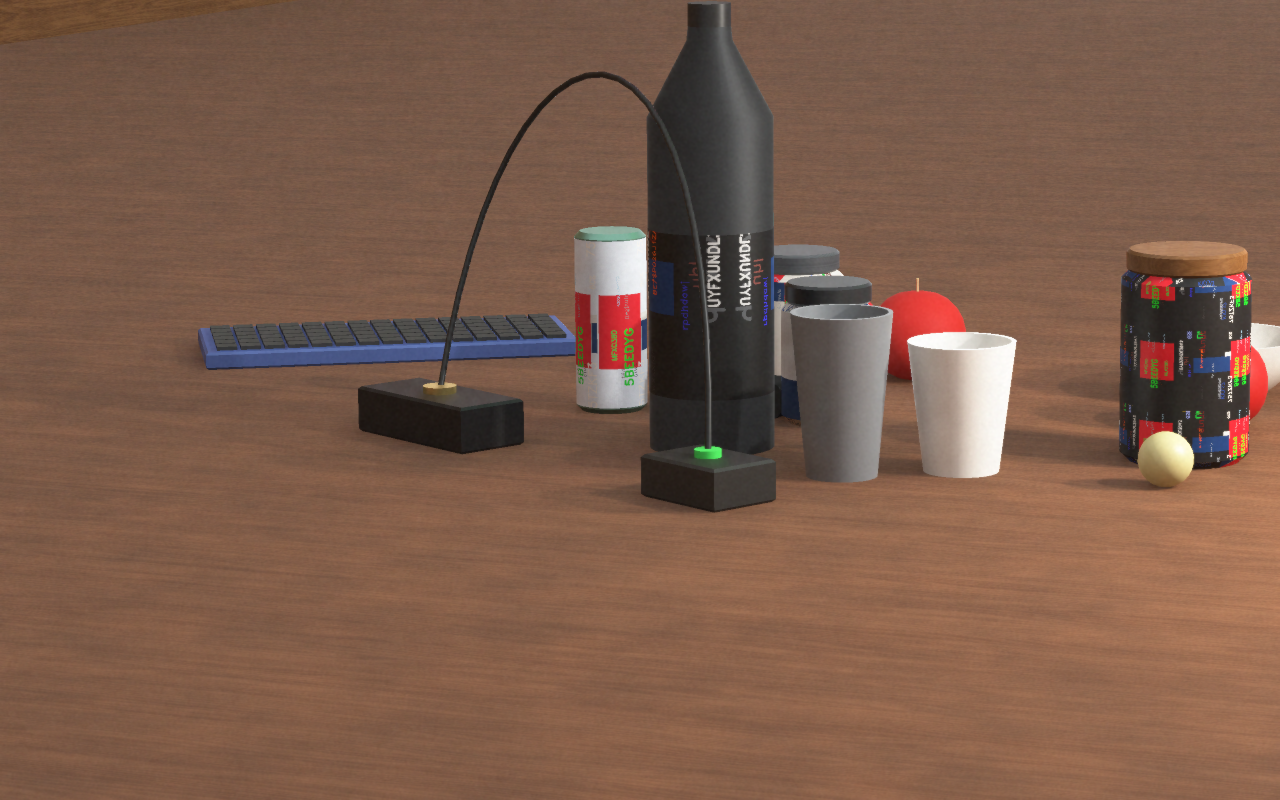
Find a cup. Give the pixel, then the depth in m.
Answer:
(841, 387), 2.397 m

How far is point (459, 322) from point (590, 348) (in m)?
0.352

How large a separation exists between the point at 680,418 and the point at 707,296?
8.9cm

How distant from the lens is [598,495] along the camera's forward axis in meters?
2.381

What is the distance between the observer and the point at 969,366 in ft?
7.881

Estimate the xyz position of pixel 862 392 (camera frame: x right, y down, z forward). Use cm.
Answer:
(14.8, -0.5, 240.0)

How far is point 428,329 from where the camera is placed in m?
2.960

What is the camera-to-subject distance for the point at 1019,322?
10.078 ft

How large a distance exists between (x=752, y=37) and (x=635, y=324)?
347.0cm

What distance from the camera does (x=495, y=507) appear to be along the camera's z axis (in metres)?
2.347

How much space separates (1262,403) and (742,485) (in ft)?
1.464

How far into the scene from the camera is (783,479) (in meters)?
2.427

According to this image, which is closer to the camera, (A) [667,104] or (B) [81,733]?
(B) [81,733]

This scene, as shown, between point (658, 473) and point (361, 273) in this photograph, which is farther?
point (361, 273)

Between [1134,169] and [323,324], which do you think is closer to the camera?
[323,324]

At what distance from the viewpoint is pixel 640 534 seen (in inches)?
89.07

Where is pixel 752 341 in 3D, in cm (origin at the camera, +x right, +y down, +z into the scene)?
(7.8, -4.0, 249.9)

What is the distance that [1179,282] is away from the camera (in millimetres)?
2420
